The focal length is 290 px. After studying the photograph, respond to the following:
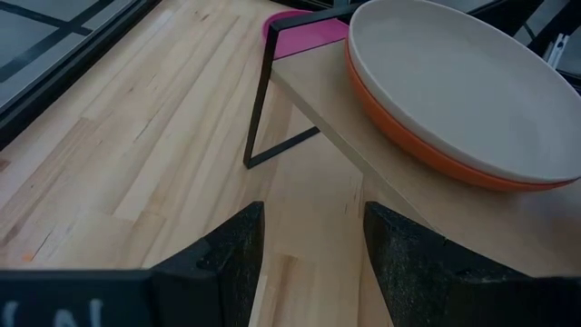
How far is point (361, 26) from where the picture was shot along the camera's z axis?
0.23 meters

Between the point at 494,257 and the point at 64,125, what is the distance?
42.0 cm

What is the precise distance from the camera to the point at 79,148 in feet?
1.03

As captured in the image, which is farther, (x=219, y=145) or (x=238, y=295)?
(x=219, y=145)

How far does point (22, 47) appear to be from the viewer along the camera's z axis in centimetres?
168.1

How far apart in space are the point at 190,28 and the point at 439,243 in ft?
1.77

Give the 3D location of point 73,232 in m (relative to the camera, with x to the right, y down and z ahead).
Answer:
(-0.200, 0.060, 0.265)

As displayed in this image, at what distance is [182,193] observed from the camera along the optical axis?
31.3 cm

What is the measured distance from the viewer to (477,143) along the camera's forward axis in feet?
0.68

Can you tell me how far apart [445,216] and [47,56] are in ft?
7.33

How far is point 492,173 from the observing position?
0.17 metres

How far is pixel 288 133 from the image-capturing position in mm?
402

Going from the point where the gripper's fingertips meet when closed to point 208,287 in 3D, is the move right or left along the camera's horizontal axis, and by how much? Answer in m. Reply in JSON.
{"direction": "left", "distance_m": 0.025}

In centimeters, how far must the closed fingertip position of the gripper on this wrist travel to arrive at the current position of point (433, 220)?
10.6

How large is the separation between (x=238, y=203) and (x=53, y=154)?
0.654 feet

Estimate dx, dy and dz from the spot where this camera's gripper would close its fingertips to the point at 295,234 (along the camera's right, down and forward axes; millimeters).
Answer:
(-7, 54, 207)

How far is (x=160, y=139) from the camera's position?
34.8 centimetres

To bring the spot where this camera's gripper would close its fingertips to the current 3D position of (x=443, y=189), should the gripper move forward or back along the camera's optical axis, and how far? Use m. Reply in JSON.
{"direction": "forward", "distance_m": 0.088}

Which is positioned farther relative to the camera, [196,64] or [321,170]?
[196,64]

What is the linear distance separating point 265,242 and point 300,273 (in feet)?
0.15

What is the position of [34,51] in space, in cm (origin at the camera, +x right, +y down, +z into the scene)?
(-149.2, -67.0, 168.4)

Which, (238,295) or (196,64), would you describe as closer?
(238,295)

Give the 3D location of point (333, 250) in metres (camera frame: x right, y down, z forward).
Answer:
(0.044, 0.090, 0.317)

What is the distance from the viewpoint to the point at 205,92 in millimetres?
413

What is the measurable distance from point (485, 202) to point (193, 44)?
0.46 m

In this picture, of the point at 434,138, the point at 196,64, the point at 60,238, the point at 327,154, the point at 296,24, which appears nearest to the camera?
the point at 434,138

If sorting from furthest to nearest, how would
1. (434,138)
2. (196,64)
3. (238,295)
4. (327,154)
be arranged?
(196,64) → (327,154) → (434,138) → (238,295)
